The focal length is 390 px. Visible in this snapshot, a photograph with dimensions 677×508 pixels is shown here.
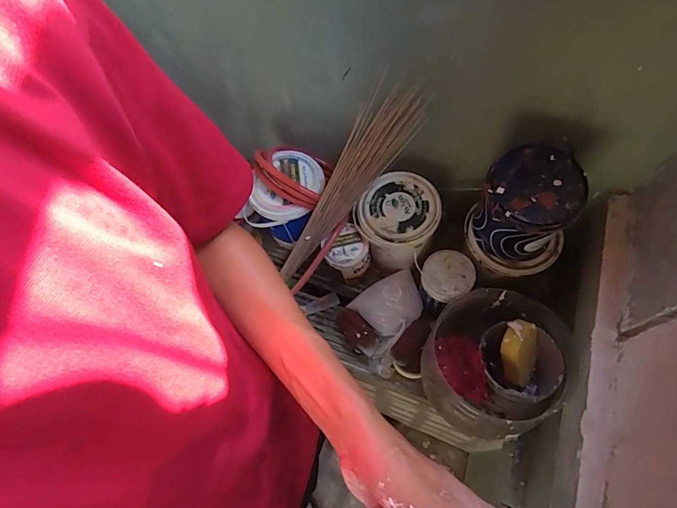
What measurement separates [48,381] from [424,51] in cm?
69.3

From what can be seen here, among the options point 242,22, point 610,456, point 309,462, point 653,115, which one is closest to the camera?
point 309,462

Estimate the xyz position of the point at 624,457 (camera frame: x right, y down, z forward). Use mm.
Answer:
(381, 272, 517)

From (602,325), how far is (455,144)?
1.423ft

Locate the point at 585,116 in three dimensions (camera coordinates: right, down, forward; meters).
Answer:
(0.413, -0.229, 0.648)

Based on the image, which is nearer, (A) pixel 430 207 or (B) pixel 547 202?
(B) pixel 547 202

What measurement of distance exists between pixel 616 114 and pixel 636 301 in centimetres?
29.7

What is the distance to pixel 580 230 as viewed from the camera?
81.4 centimetres

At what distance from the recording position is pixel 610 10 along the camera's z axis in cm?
49.4

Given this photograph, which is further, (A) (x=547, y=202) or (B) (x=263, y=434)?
(A) (x=547, y=202)

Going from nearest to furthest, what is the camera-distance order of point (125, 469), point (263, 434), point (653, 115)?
point (125, 469), point (263, 434), point (653, 115)

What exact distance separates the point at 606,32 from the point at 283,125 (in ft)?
2.193

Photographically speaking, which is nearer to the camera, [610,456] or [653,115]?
[610,456]

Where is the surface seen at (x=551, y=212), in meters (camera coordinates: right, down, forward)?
(0.337, -0.065, 0.614)

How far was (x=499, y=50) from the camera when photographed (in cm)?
61.4

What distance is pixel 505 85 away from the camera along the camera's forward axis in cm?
66.4

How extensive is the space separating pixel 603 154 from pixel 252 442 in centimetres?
73.5

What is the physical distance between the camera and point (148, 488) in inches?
9.49

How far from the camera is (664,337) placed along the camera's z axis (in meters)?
0.517

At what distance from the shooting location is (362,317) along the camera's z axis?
887mm

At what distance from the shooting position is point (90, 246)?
18.1 centimetres

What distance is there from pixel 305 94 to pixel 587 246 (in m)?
0.691

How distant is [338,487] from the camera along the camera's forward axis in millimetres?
1240
